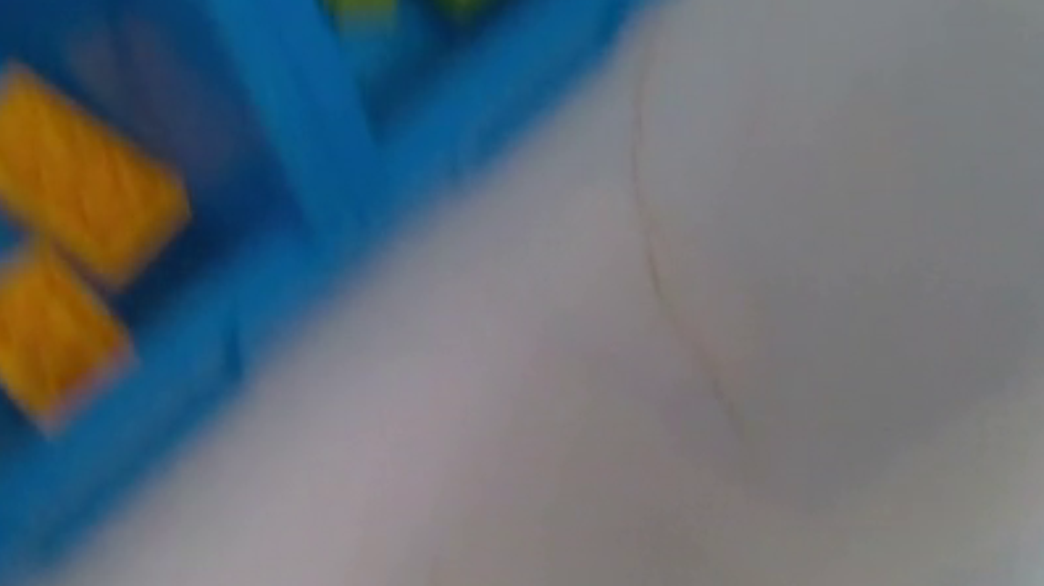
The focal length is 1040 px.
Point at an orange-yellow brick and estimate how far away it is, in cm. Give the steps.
Position in the image: (80, 185)
Endpoints: (29, 225), (101, 127)
Apparent span = √((101 − 29)² + (225 − 127)²) = 122 px
Real span ≈ 3.5 cm
Distance from the camera = focal length × real span ÷ apparent span = 1040 × 3.5 ÷ 122 = 29.8 cm
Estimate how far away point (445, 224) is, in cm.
31.7
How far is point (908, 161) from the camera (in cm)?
34.0
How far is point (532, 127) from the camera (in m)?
0.332
